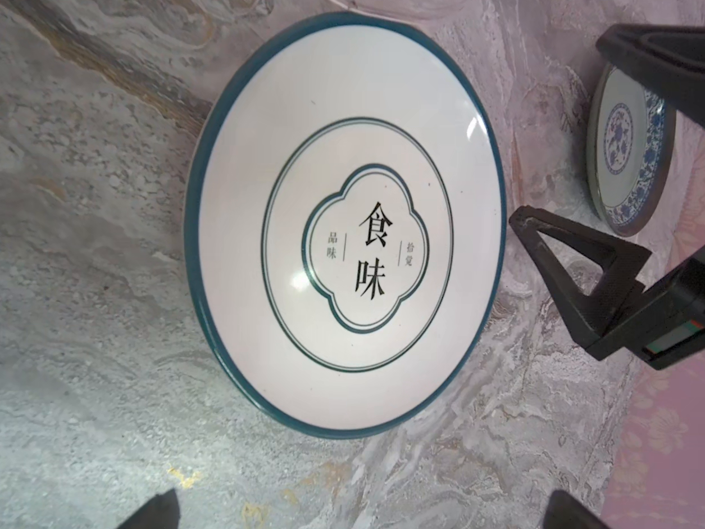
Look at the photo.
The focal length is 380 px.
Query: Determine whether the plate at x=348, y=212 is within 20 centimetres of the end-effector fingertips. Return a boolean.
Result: True
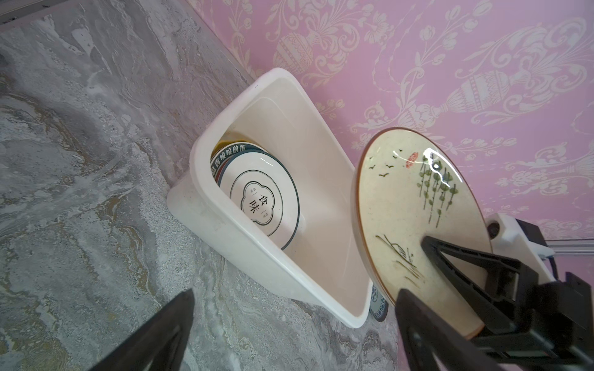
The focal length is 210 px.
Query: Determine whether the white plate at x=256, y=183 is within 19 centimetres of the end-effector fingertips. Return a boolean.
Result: False
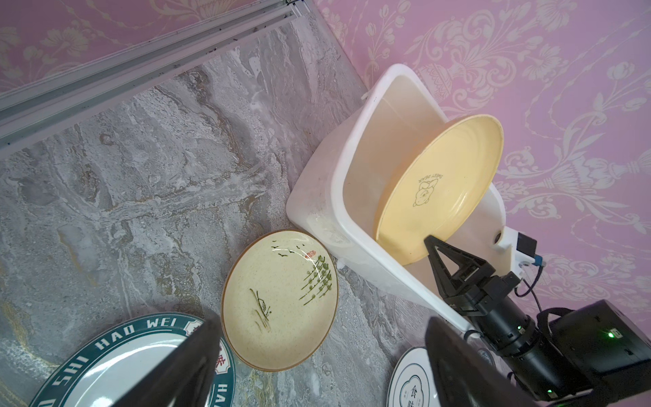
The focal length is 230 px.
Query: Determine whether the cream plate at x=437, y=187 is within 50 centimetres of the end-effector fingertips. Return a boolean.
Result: True
